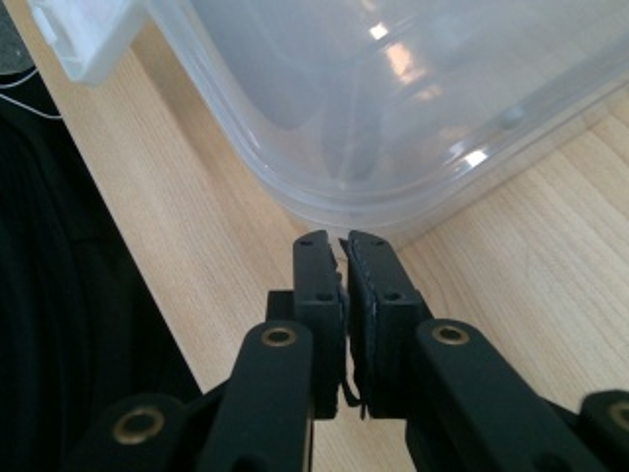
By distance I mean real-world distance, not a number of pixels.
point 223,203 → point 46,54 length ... 15.7 cm
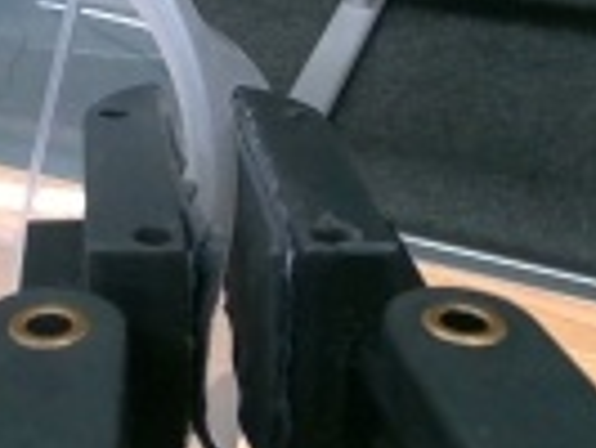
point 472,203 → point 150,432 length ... 131.8 cm
